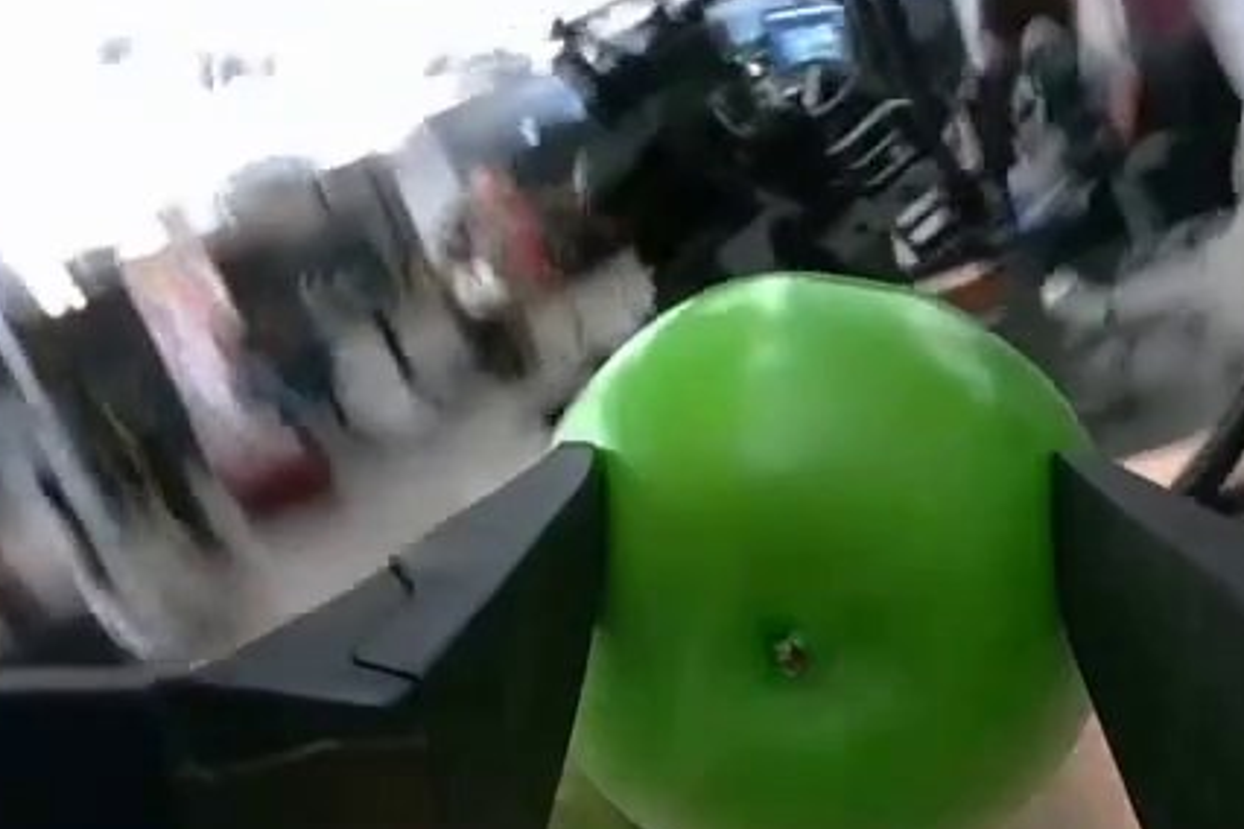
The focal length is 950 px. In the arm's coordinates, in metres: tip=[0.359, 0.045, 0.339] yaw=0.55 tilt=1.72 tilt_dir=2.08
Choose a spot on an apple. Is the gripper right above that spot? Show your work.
Apple: at (822, 561)
Going straight down, the gripper lands at: (843, 493)
Offset right in the image: about -0.004 m
Offset up in the image: about -0.018 m
Image right, in the arm's axes = (cos(yaw), sin(yaw)) = (cos(0.55), sin(0.55)) = (0.853, 0.523)
Image up, in the arm's axes = (-sin(yaw), cos(yaw)) = (-0.523, 0.853)
Move = offset right * image right + offset up * image up = -0.004 * (0.853, 0.523) + (-0.018) * (-0.523, 0.853) = (0.006, -0.017) m
Target = tip + move = (0.359, 0.045) + (0.006, -0.017) = (0.365, 0.028) m
Distance to move = sqrt(0.006^2 + (-0.017)^2) = 0.018 m
Lined up (within 0.02 m)? 0.018 < 0.02, so yes
